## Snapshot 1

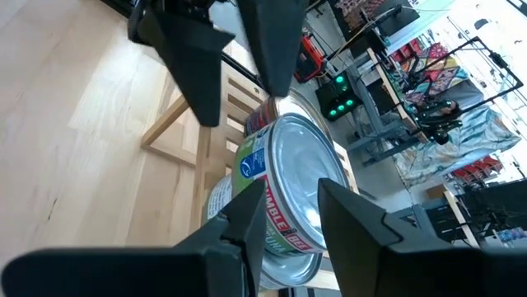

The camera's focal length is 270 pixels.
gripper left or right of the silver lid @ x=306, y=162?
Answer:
left
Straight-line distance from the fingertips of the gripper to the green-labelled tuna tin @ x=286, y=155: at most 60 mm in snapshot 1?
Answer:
Yes
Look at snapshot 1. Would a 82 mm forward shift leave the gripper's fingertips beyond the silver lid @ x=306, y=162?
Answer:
Yes
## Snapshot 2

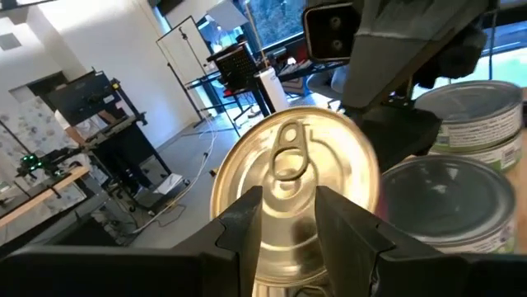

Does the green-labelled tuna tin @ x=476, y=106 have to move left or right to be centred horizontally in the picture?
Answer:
left
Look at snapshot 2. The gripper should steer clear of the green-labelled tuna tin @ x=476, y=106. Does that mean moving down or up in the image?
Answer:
down
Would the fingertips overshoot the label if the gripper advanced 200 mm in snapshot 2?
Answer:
Yes
